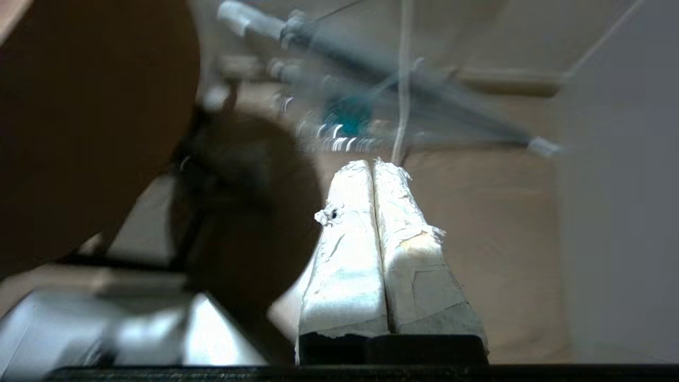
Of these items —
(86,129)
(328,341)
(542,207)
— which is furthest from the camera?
(542,207)

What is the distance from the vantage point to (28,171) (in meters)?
0.203

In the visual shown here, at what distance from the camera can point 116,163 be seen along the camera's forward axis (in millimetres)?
257

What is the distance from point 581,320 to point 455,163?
1.224ft

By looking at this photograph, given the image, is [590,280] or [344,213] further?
[590,280]

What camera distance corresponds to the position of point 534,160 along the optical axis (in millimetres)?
730

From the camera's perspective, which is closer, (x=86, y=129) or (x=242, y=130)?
(x=86, y=129)

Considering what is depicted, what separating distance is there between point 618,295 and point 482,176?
31.2cm

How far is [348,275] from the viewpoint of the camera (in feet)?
0.250

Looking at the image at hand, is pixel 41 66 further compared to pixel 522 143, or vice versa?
pixel 522 143

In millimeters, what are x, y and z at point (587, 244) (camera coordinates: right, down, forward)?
(441, 89, 603)

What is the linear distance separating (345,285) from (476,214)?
70.3cm

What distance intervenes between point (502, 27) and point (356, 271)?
26.20 inches

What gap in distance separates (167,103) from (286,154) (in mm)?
488

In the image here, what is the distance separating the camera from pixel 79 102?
0.688 feet

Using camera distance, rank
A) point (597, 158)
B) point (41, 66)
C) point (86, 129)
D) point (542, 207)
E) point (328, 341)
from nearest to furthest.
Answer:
point (328, 341) < point (41, 66) < point (86, 129) < point (597, 158) < point (542, 207)

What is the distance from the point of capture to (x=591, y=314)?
58.6 cm

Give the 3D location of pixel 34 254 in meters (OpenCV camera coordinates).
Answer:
(-0.234, 0.046, 0.260)

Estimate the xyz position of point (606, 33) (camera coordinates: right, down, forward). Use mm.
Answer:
(457, -278, 578)

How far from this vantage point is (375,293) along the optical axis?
7.2 centimetres

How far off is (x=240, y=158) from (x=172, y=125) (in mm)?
483

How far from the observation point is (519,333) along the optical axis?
0.660 meters

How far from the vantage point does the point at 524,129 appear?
0.711m
